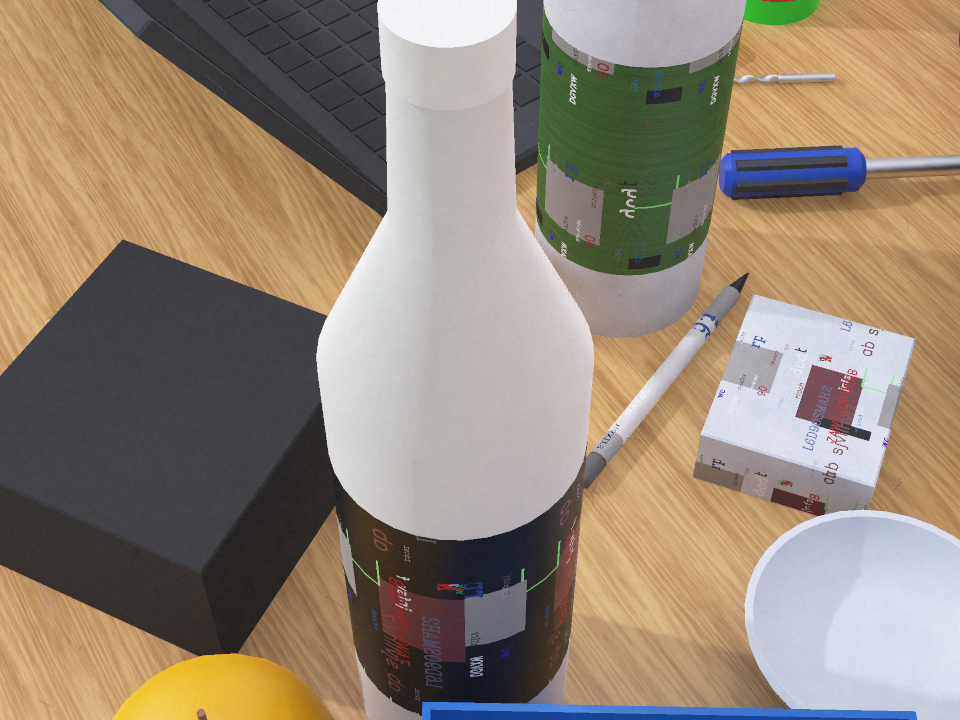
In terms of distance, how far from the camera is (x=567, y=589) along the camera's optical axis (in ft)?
1.55

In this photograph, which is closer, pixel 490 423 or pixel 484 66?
pixel 484 66

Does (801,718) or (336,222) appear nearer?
(801,718)

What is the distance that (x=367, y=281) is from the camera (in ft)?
1.24

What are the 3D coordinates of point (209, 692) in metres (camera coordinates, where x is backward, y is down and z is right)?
(-0.466, 0.104, -0.085)

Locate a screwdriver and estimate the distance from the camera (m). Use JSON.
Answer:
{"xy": [818, 171], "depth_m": 0.698}

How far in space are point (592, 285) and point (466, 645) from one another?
222mm

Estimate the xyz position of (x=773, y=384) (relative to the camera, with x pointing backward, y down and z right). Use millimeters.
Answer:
(-601, 10, 118)

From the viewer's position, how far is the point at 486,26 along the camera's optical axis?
0.32m

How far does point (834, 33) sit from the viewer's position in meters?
0.79

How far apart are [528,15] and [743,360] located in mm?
267

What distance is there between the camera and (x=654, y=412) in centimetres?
63.0

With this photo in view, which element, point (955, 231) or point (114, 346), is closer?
point (114, 346)

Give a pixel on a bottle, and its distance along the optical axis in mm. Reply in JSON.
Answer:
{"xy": [455, 391], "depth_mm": 374}

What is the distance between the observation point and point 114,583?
0.54 meters

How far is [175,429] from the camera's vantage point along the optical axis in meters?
0.54

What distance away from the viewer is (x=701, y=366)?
646 mm

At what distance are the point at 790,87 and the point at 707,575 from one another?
301mm

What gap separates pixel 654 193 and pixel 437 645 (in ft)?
0.72
